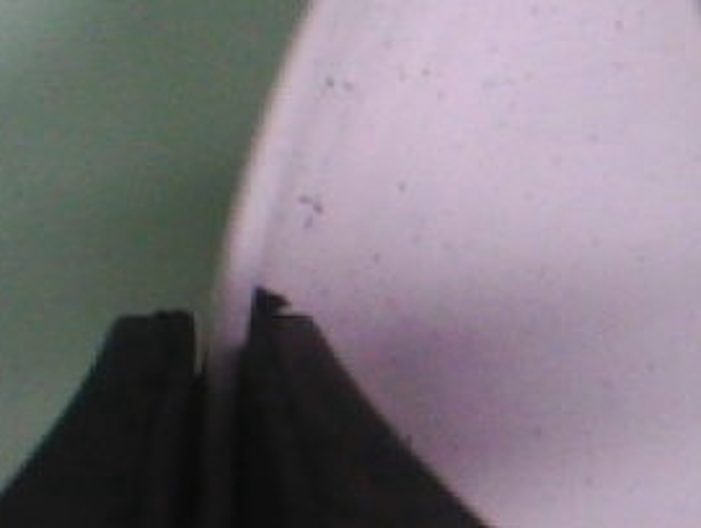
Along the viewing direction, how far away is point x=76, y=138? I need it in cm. 18.2 cm
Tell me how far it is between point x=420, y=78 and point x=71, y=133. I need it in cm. 5.5 cm
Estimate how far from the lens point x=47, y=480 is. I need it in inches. 3.5 in
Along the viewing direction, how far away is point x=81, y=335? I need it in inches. 7.2 in
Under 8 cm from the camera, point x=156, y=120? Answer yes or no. No
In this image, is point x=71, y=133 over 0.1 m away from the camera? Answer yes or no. Yes
